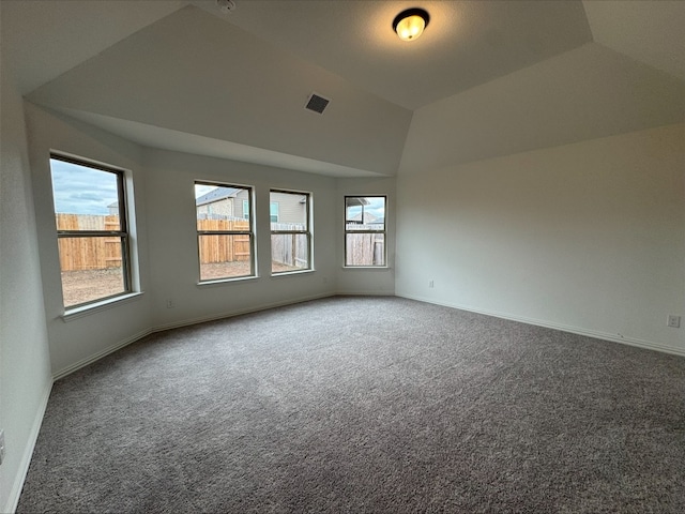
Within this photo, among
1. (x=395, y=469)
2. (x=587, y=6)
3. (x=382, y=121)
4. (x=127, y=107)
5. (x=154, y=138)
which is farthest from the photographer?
(x=382, y=121)

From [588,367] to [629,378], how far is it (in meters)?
0.28

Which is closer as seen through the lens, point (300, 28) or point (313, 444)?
point (313, 444)

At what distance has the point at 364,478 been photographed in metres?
1.47

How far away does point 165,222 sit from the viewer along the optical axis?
355 centimetres

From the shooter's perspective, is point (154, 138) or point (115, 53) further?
point (154, 138)

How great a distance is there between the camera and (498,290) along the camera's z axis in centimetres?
419

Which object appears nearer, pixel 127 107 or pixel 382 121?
pixel 127 107

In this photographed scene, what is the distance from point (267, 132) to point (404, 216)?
2956 millimetres

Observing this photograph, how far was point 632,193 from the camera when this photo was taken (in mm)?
3086

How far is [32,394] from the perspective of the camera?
1789 millimetres

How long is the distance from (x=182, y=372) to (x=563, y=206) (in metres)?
4.72

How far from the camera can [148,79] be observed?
231 cm

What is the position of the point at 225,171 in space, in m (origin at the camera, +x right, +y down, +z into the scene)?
(-1.69, -1.22, 4.00)

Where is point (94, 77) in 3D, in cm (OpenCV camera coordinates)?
(-193, -140, 216)

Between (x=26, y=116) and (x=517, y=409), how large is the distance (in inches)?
170

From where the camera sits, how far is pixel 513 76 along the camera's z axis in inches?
112

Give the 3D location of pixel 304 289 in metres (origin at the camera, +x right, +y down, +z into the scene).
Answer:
(-0.70, 0.60, 5.14)

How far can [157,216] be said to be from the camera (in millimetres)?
3484

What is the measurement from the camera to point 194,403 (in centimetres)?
210

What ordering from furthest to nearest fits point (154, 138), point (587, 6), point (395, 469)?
point (154, 138)
point (587, 6)
point (395, 469)

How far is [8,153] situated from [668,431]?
14.6 ft

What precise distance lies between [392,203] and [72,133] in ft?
14.5
